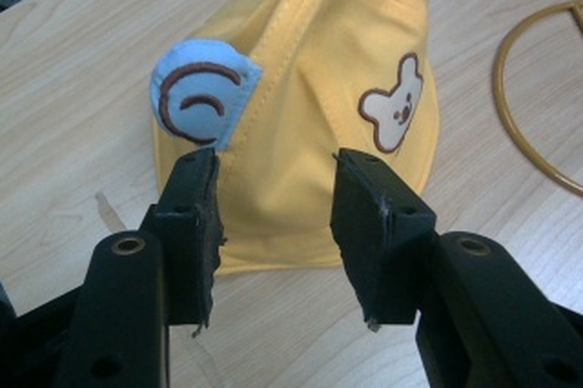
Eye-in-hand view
Query: Tell me the distance between the small light blue tag near (204, 81) and the yellow hat near (297, 81). [m] No need to be exact.
Result: Approximately 0.05 metres
Query: Check whether the small light blue tag near (204, 81) measures more than 0.02 metres from side to side.
Result: Yes
Query: Is the yellow hat near (297, 81) or is the small light blue tag near (204, 81) the farther one from the camera?
Result: The yellow hat
